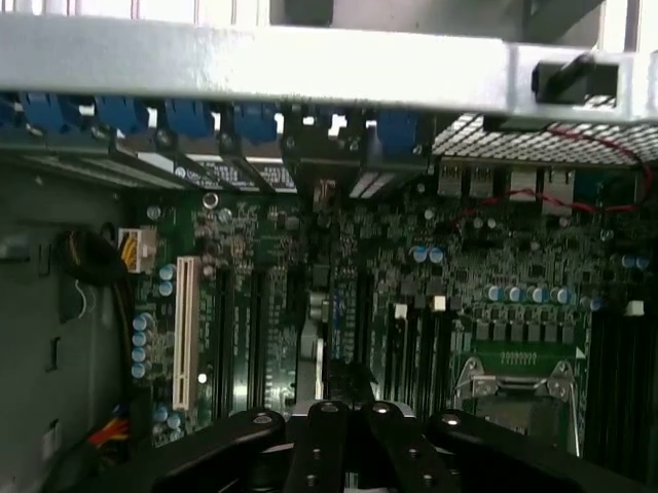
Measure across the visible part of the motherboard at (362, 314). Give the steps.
Physical size ≈ 27.3 cm
Endpoints: (135, 310), (593, 320)
Apparent size = sqrt((593 - 135)^2 + (320 - 310)^2) = 458 px
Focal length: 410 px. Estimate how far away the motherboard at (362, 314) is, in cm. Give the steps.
Distance from the camera = focal length * physical size / apparent size = 410 * 27.3 / 458 = 24.4 cm
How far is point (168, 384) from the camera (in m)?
0.24
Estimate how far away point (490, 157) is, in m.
0.20
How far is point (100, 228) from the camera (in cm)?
21.2
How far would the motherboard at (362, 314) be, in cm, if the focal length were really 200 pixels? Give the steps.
Distance from the camera = focal length * physical size / apparent size = 200 * 27.3 / 458 = 11.9 cm
